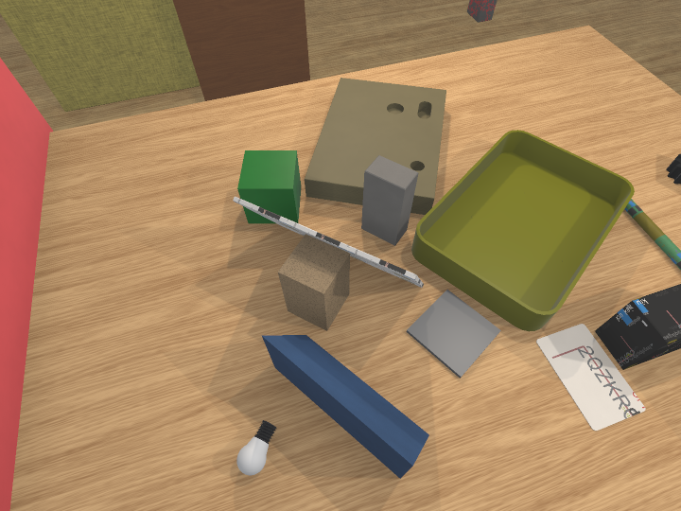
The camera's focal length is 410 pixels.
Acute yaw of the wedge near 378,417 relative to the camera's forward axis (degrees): 49
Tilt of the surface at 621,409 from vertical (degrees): 90
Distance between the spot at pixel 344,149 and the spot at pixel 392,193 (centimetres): 13
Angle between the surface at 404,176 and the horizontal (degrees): 0
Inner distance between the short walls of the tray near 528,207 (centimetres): 21
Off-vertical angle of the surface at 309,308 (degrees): 0
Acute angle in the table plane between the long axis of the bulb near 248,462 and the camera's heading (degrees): 25
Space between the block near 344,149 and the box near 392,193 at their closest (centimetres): 1
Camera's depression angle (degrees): 56
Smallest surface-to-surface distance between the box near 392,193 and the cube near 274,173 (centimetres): 7
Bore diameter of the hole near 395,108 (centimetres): 2
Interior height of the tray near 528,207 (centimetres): 3
